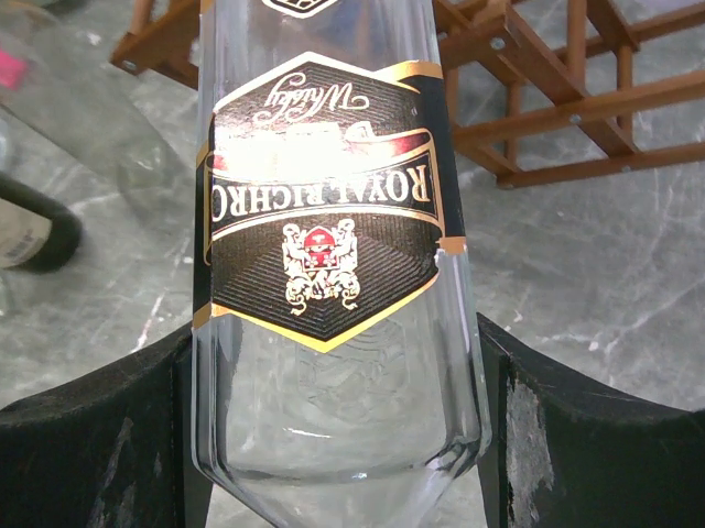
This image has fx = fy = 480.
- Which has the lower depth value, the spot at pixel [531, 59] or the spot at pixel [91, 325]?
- The spot at pixel [531, 59].
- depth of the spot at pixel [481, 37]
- Approx. 10.2 inches.
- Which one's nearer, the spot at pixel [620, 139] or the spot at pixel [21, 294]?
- The spot at pixel [620, 139].
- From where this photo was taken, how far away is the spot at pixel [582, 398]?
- Approx. 3.0 inches.
